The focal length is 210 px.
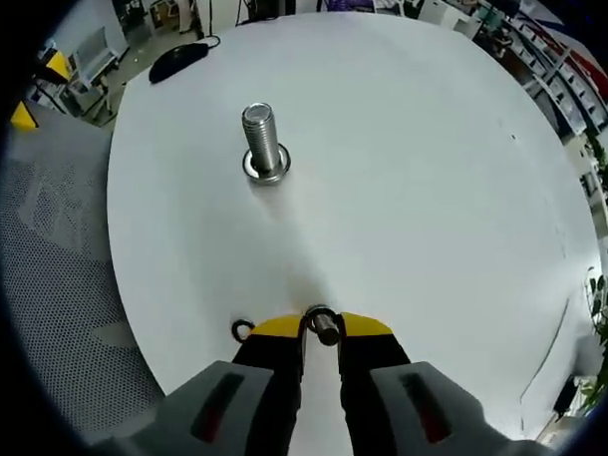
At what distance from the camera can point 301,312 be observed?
0.467 feet

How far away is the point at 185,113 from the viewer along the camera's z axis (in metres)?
0.194

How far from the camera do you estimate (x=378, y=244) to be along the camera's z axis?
0.511 feet

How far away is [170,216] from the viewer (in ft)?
0.526

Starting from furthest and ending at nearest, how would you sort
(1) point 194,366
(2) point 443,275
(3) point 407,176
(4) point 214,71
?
(4) point 214,71
(3) point 407,176
(2) point 443,275
(1) point 194,366

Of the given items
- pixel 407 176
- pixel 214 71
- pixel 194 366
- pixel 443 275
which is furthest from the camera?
pixel 214 71

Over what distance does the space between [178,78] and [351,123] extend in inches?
10.81

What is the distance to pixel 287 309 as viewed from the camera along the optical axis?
14.2cm

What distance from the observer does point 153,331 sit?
132mm

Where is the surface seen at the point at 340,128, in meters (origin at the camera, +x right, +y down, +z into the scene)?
(0.035, -0.096, 0.185)

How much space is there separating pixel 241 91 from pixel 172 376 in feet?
0.992

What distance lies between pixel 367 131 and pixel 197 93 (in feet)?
0.705

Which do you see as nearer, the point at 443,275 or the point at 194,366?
the point at 194,366

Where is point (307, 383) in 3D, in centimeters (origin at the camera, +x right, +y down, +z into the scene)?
(0.1, 11.7, 12.7)

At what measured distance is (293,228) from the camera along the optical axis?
15.8 cm

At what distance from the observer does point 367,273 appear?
15.0 cm

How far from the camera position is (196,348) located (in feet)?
0.431

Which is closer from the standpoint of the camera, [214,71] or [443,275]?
[443,275]

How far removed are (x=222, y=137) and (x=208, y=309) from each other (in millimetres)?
156

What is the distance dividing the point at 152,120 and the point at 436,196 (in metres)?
0.343

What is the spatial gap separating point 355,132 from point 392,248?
115 millimetres

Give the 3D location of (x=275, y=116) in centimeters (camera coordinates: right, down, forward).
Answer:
(-3.0, -11.2, 18.9)
